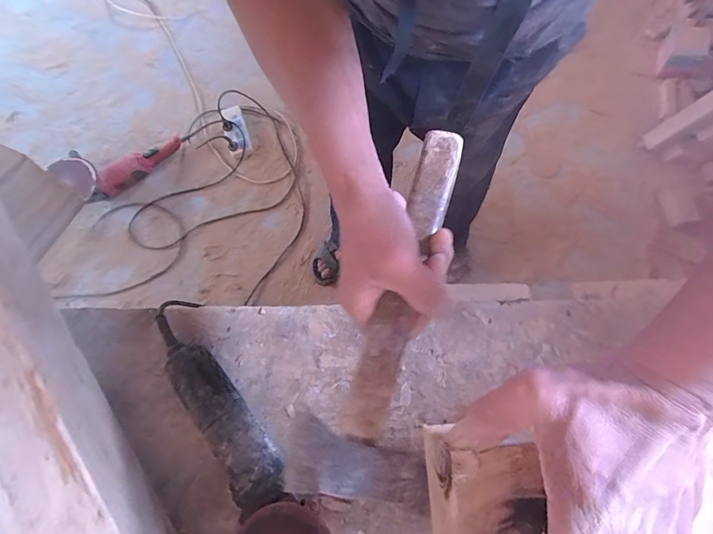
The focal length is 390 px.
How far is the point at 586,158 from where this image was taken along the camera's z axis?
1.338 m

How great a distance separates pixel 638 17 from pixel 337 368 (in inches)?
74.78

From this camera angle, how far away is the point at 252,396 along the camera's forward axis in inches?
18.70

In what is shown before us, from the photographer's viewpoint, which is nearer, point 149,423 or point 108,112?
point 149,423

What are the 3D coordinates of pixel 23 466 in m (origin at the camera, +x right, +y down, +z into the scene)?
(-0.267, 0.160, 0.310)

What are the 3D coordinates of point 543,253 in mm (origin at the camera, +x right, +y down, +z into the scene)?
(593, -42, 1222)

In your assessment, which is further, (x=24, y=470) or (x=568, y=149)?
(x=568, y=149)

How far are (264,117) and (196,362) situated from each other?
3.759 feet

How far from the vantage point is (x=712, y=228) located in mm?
1288

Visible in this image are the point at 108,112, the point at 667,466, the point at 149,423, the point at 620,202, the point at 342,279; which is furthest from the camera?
the point at 108,112

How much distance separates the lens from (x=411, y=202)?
0.329m

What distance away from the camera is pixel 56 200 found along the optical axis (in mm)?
525

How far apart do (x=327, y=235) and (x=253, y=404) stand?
33.55 inches

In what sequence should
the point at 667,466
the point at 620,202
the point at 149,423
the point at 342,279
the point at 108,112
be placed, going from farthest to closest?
1. the point at 108,112
2. the point at 620,202
3. the point at 149,423
4. the point at 342,279
5. the point at 667,466

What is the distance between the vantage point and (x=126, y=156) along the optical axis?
4.222ft

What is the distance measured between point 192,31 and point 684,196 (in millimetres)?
1861

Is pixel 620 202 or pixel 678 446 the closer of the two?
pixel 678 446

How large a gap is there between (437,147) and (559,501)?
0.888 ft

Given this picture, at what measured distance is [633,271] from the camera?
1182 mm

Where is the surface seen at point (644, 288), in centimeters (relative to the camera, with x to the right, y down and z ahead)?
(38.9, 2.9, 52.0)

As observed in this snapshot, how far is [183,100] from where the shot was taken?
149.5 cm

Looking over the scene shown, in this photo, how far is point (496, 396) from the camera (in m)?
0.225

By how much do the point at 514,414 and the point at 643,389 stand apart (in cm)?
6.5
